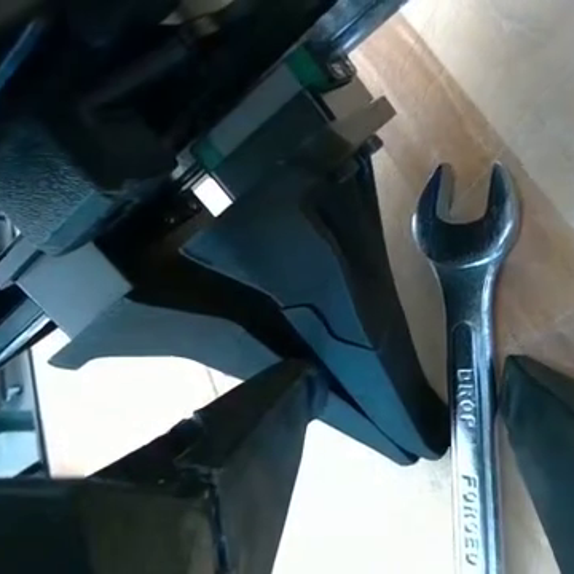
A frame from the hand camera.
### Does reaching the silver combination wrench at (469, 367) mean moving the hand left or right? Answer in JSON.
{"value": "right"}

